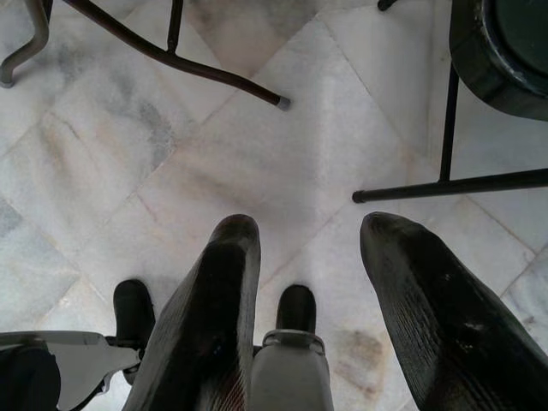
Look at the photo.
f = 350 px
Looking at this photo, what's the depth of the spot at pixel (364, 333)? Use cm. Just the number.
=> 63.4
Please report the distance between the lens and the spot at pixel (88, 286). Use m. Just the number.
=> 0.674
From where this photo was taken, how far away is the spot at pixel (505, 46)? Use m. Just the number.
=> 0.255
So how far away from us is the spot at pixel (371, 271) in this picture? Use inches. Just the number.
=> 3.9
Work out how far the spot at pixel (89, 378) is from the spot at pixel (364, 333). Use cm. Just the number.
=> 44.6
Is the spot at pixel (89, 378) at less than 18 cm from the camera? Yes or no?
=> No
